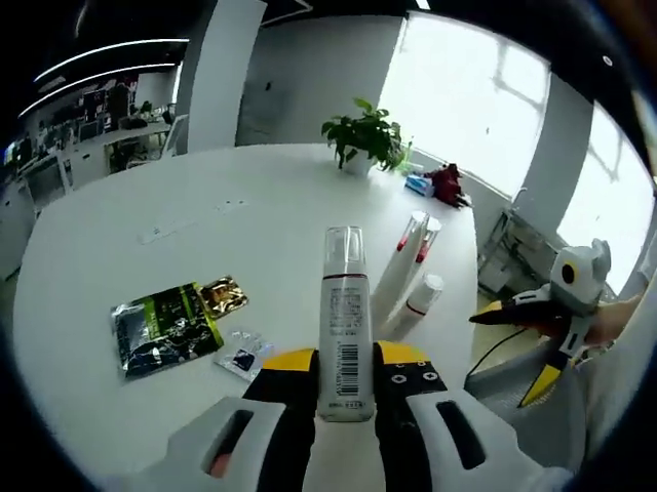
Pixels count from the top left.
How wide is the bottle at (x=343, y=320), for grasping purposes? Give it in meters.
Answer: around 0.028 m
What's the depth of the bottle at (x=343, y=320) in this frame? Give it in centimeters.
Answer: around 10.7 cm
